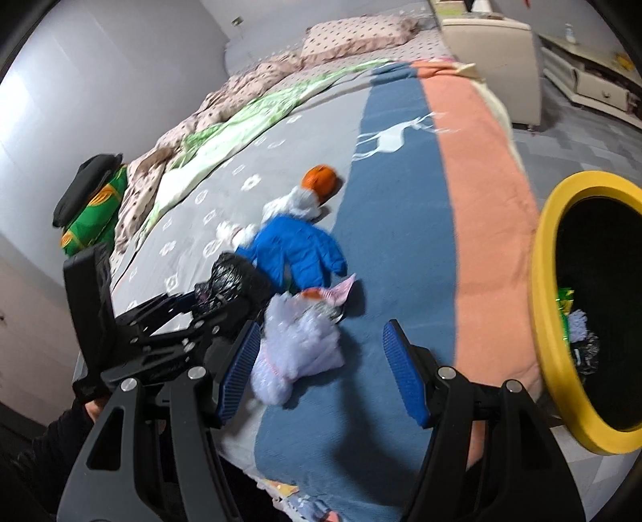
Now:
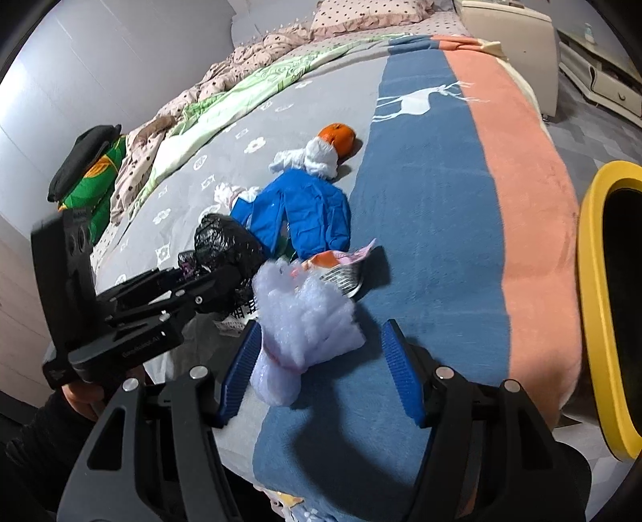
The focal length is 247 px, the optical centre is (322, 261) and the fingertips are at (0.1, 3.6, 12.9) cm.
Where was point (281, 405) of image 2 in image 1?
[276, 404]
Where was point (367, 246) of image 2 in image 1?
[346, 281]
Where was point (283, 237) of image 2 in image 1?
[287, 277]
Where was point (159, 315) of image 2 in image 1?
[182, 344]
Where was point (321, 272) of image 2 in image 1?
[308, 300]
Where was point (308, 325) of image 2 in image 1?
[304, 346]
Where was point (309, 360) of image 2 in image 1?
[300, 373]
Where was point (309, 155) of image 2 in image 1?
[293, 204]
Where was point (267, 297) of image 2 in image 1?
[274, 324]
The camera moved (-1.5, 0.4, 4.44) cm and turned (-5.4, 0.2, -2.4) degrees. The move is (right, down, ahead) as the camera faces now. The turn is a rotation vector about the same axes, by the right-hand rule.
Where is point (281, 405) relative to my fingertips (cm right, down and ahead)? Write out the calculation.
Match in image 1: (276, 404)
Lens distortion: too large to triangulate
Depth by eye ≈ 11.5 cm
Right of the camera ≈ -2.2 cm
Down from the camera ≈ 7.8 cm
Offset = (right, down, depth) − fingertips = (-2.2, 7.8, 11.5) − (0.1, 3.6, 12.9) = (-2.3, 4.2, -1.4) cm
Between the fingers? no
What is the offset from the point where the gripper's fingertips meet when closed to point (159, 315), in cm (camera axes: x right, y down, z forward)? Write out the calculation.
Match in image 1: (182, 344)
Lens distortion: noticeable, but triangulation still works here
Without the rotation = (182, 344) rotated by (5.4, -0.2, 2.4) degrees = (182, 313)
Parallax in x = 182 − 159 = 23 px
Pixels from centre = 182 − 322 = -140 px
Depth = (focal length × move right − pixels from centre × move ahead) / parallax = (247 × (-1.5) − (-140) × 4.44) / 23 = (-370.5 − (-621.6)) / 23 = 251.1 / 23 = 10.9 cm
Right of the camera ≈ -8.7 cm
Down from the camera ≈ 3.0 cm
Offset = (right, down, depth) − fingertips = (-8.7, 3.0, 10.9) − (0.1, 3.6, 12.9) = (-8.8, -0.6, -2.0) cm
Between the fingers? no
